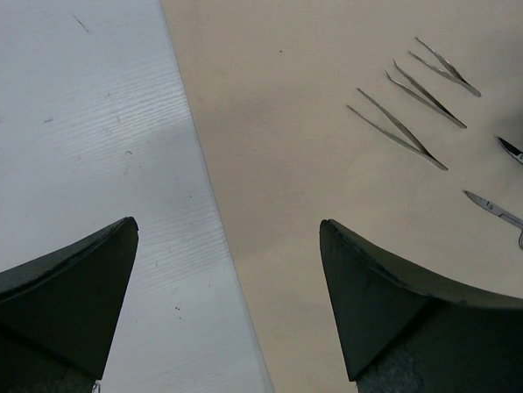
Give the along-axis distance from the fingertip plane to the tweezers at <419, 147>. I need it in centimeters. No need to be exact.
about 19 cm

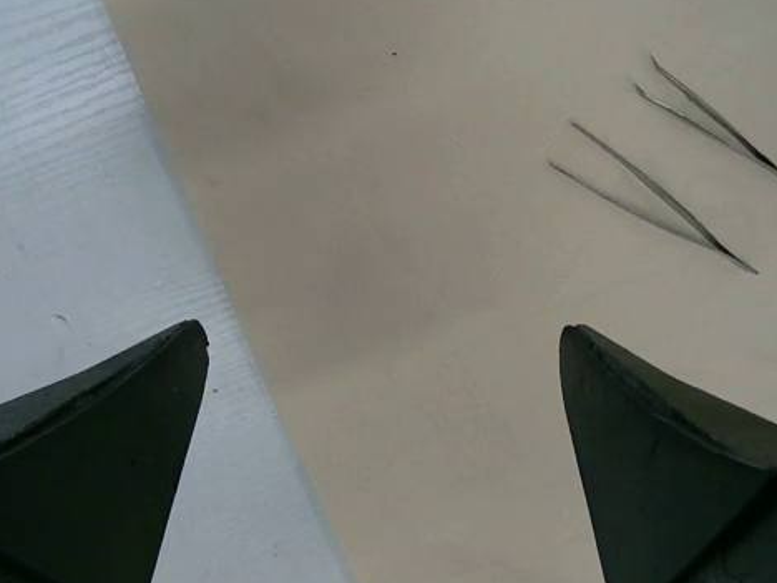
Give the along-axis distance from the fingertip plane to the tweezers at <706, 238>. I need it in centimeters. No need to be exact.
about 14 cm

